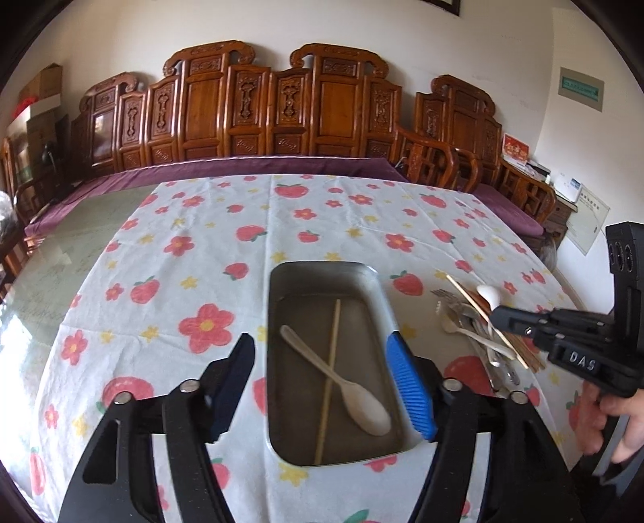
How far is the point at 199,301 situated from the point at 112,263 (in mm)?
215

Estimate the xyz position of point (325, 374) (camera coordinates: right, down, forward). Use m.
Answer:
(0.004, 0.102, 0.237)

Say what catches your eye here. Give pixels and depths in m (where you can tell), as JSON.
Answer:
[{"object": "cream plastic spoon", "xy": [353, 393], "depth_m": 0.208}, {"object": "single wooden chopstick", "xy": [331, 361], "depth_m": 0.247}, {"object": "bare glass tabletop", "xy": [61, 249]}, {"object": "grey metal tray", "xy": [362, 289], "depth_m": 0.304}, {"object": "white spoon", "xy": [488, 293], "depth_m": 0.324}, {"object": "purple-cushioned bench", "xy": [241, 169], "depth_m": 0.943}]

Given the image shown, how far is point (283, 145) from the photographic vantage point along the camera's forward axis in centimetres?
114.2

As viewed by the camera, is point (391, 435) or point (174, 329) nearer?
point (391, 435)

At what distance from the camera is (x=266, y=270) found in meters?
0.35

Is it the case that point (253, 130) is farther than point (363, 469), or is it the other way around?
point (253, 130)

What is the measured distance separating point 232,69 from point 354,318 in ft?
4.39

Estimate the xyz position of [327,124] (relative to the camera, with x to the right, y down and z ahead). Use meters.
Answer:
(0.030, -0.767, 1.112)

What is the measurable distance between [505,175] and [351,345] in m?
1.68

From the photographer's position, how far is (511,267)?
0.42m

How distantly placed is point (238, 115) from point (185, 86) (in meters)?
0.38

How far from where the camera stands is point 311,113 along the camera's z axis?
106.9cm

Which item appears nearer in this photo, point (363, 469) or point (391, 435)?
point (363, 469)

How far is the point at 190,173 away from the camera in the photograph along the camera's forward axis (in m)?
0.91

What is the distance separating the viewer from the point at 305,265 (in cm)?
28.3

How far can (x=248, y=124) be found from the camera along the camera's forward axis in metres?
1.06

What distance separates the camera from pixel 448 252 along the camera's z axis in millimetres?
429
